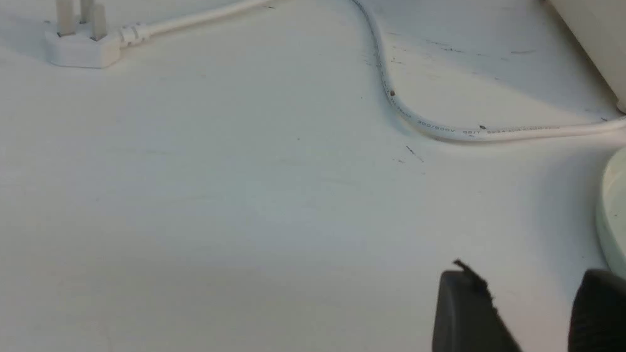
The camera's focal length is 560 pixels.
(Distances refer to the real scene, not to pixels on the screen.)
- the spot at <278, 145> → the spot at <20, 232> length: 12.3 centimetres.
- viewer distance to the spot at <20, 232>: 21.3 centimetres.
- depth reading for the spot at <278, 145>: 28.5 centimetres.
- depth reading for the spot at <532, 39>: 45.7 centimetres.
